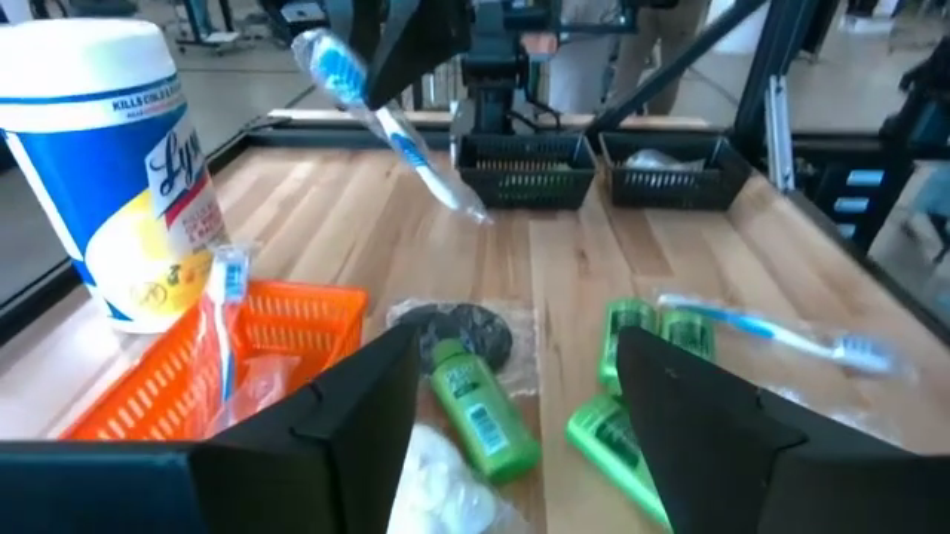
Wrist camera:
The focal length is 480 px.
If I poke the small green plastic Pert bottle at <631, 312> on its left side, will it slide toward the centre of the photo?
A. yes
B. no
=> B
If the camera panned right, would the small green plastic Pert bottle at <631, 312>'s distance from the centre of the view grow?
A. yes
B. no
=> B
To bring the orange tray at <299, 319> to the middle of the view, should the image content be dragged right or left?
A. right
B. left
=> A
